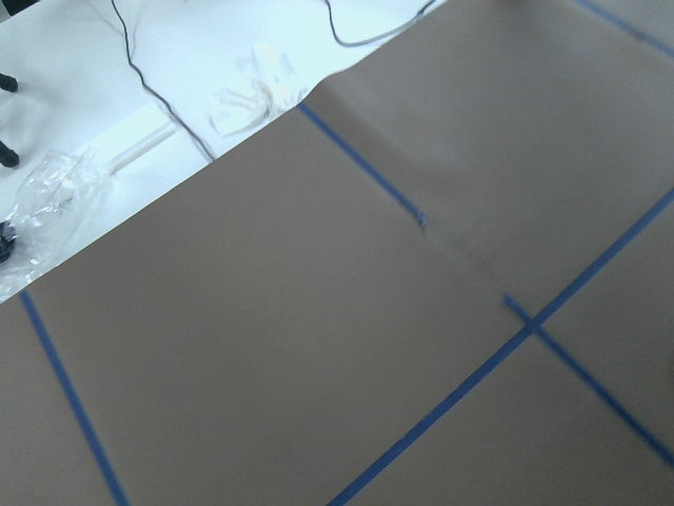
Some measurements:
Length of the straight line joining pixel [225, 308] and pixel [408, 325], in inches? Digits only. 7.7
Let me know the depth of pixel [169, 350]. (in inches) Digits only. 20.0
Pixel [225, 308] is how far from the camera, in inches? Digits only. 20.8
